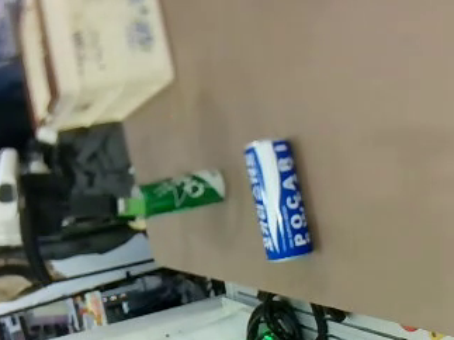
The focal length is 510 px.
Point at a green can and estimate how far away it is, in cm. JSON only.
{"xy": [203, 187], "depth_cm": 73.7}
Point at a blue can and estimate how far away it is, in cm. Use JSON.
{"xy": [277, 200], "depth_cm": 54.3}
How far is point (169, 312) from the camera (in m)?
2.23
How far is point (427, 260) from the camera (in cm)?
40.1
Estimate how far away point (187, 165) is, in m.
0.87
